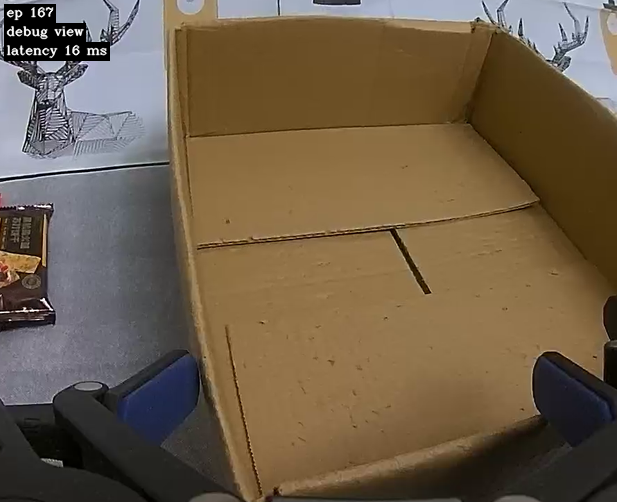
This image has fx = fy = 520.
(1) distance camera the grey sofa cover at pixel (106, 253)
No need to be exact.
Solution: 0.36 metres.
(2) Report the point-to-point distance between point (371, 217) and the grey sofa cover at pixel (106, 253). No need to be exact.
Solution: roughly 0.19 metres
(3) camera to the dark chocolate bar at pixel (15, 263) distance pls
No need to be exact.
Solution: The camera is 0.32 metres from the dark chocolate bar at pixel (15, 263).
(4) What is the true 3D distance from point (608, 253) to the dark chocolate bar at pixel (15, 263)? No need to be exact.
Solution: It comes to 0.41 metres.
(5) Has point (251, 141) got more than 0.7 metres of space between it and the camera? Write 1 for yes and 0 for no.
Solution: 0
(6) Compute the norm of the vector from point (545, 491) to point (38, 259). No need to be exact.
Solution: My estimate is 0.35 metres.
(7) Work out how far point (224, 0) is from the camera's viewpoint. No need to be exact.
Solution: I'd say 0.51 metres.
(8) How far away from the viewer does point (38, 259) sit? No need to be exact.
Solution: 0.33 metres or so.
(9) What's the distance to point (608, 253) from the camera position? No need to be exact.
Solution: Around 0.32 metres.
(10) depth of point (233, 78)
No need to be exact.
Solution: 0.38 metres, roughly.
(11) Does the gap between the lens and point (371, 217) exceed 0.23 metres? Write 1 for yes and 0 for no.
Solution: 1
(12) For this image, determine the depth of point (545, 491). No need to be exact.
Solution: Looks like 0.06 metres.
